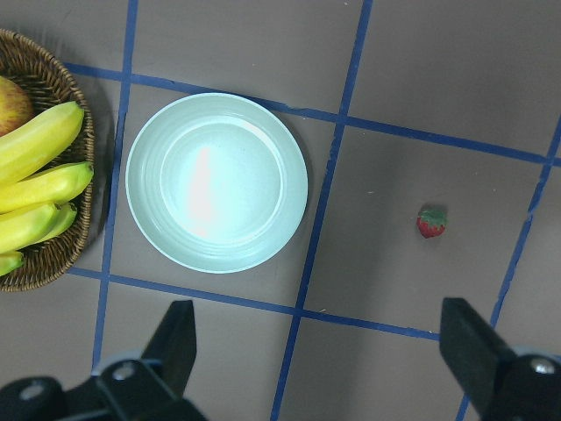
The plate at (216, 179) or the wicker basket at (28, 65): which is farther from the fingertips of the gripper?
Answer: the wicker basket
Is the apple positioned right of where the gripper is? (Y/N)
Answer: N
Image-space vertical direction of the apple relative to the plate at (216, 179): up or down?
Answer: up
Quick check: if the gripper pushes 14 cm straight ahead, do the fingertips stop short of the apple? (Y/N)
Answer: Y
